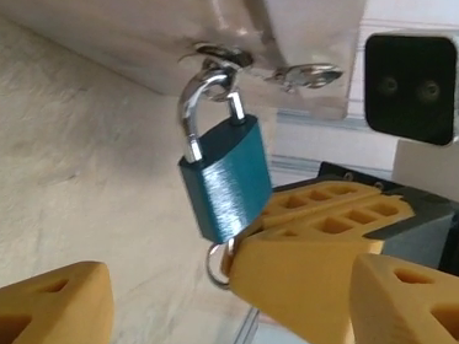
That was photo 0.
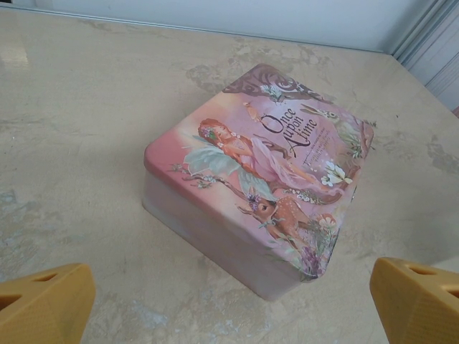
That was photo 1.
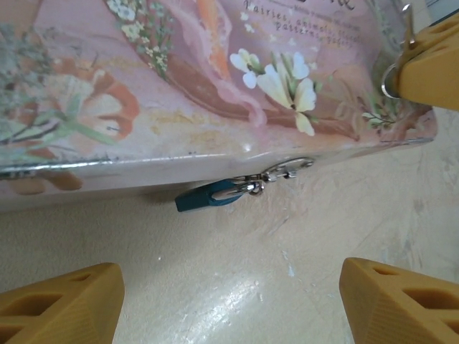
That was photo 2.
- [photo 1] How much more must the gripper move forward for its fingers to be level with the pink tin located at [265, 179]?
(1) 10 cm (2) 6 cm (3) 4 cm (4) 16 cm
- 4
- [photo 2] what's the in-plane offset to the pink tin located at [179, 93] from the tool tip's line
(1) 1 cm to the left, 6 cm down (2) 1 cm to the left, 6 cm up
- 2
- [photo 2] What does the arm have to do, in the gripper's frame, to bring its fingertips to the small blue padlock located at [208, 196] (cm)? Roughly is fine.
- 1 cm to the left, 1 cm up, 3 cm forward.
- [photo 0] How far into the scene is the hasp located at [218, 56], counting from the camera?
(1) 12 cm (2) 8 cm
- 1
